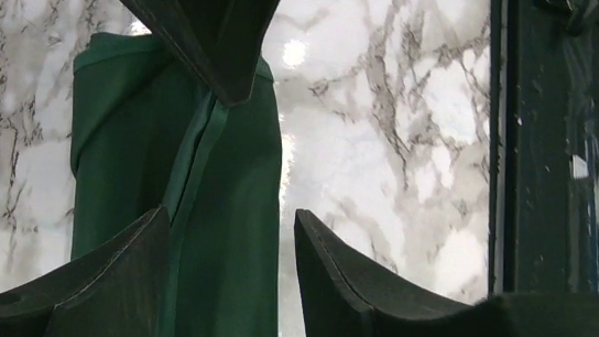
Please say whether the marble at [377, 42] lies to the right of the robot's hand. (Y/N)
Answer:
Y
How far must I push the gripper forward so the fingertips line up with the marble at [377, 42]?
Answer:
15.9 cm
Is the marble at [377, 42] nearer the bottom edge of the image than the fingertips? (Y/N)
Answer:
N
